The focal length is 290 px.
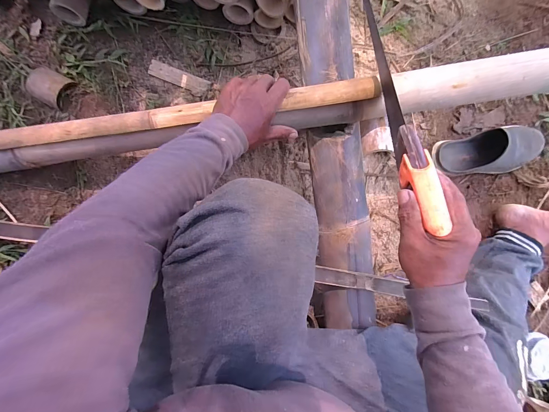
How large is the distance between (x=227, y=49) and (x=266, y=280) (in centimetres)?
62.6

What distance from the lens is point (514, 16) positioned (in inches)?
30.83

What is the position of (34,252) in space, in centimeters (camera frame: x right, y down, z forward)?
(-16.1, 3.1, 19.3)

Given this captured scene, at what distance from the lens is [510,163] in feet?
2.185

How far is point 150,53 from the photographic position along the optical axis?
65.4cm

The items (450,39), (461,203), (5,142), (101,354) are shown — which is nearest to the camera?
(101,354)

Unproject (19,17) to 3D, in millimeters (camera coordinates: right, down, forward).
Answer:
(-562, -414, 632)

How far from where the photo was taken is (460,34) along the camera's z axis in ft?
2.480

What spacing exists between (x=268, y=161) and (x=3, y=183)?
55.1cm

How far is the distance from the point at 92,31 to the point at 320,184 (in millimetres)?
607

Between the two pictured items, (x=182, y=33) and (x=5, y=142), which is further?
(x=182, y=33)

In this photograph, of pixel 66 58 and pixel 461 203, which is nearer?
pixel 461 203

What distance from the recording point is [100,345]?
16.0 centimetres

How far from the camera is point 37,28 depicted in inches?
25.03

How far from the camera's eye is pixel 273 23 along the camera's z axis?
0.666m

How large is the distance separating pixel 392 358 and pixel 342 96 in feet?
1.379

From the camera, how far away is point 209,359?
26.6 centimetres

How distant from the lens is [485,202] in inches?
28.06

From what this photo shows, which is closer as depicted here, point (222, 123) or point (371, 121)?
point (222, 123)

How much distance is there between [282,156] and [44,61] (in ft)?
1.845

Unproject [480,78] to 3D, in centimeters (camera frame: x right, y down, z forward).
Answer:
(31.4, -19.4, 43.8)

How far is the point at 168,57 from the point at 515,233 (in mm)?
877

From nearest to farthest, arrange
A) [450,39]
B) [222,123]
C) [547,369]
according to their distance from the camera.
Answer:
1. [222,123]
2. [547,369]
3. [450,39]
